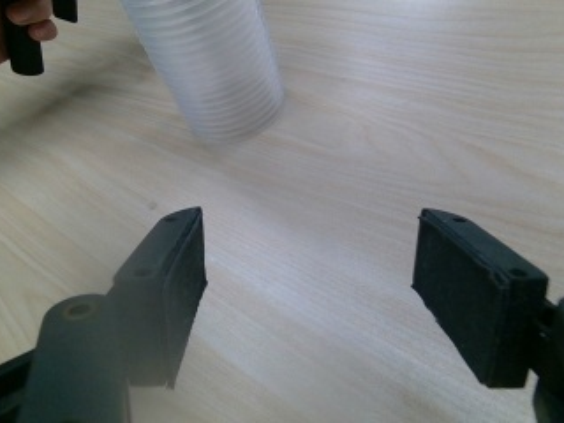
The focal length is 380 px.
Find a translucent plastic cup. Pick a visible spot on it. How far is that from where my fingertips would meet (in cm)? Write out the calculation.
Where the fingertips would meet: at (306, 233), depth ≈ 11.2 cm
Translucent plastic cup: at (203, 36), depth ≈ 19.5 cm
Forward = object depth − fingertip depth = 19.5 − 11.2 = 8.3 cm
Right of the fingertips ≈ -4.6 cm
Down from the fingertips ≈ -9.6 cm
Straight-line distance = √(forward² + right² + down²) = √(8.3² + (-4.6)² + (-9.6)²) = 13.5 cm
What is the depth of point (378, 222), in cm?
18.1
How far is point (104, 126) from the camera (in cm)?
29.4
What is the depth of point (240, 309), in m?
0.173
